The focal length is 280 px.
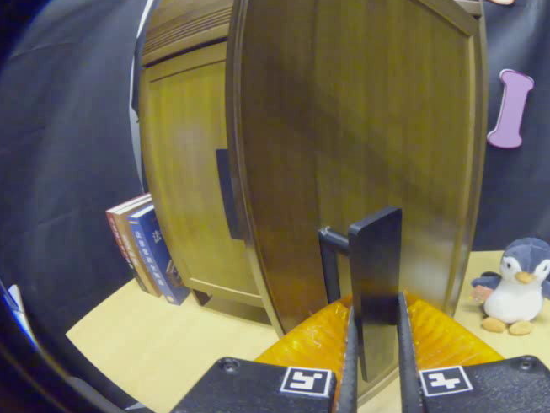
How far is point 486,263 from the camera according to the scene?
572 mm

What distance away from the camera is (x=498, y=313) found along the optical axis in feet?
1.164

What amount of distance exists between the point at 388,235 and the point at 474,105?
0.237 metres

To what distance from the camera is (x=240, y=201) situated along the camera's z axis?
0.123 metres

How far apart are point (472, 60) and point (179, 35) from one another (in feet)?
1.521

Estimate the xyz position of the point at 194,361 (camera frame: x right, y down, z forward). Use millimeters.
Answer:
(-212, 364, 476)

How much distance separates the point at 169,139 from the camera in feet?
1.484

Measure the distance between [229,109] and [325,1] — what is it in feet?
0.278

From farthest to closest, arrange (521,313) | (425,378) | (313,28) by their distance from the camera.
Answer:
(521,313) → (313,28) → (425,378)

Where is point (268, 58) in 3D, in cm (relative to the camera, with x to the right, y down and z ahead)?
(-0.9, -7.2, 10.4)

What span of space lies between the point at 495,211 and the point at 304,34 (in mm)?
938

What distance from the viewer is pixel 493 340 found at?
34.1 cm

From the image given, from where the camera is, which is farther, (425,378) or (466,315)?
(466,315)

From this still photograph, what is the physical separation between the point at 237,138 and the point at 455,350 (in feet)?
0.419

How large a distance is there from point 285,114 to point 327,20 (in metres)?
0.064

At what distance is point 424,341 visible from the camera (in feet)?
0.266

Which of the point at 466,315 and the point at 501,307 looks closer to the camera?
the point at 501,307

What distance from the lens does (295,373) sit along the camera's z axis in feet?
0.232

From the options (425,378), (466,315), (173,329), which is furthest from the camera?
(173,329)

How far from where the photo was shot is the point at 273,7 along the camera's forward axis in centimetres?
9.4

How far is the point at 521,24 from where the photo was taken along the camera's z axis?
40.3cm

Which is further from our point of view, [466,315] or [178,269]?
[178,269]

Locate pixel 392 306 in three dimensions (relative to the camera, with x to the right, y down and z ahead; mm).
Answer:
(55, 60, 120)
